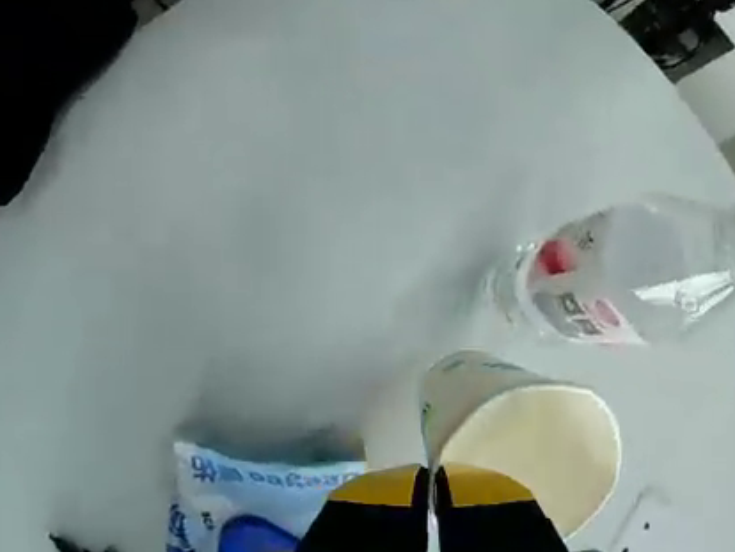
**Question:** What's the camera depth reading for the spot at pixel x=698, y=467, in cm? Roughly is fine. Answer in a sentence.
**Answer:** The z-distance from the camera to the spot at pixel x=698, y=467 is 24 cm.

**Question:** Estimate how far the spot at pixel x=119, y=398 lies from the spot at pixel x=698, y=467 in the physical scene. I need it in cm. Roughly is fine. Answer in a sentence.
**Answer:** The estimated distance from the spot at pixel x=119, y=398 to the spot at pixel x=698, y=467 is 52 cm.

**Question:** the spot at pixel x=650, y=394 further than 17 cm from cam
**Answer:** yes

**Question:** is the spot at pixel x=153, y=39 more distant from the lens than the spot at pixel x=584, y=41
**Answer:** no

